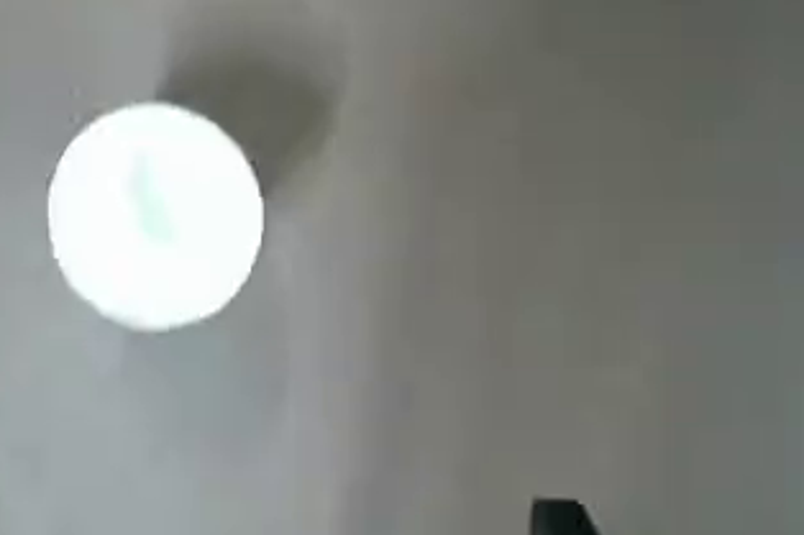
[request] Tell me how wide the cup at pixel column 157, row 213 is.
1. 13.3 cm 2. 7.5 cm 3. 4.2 cm 4. 23.7 cm
[reply] 2
[request] what depth is the cup at pixel column 157, row 213 at
1. 49.5 cm 2. 33.8 cm 3. 72.5 cm 4. 106.1 cm
[reply] 2
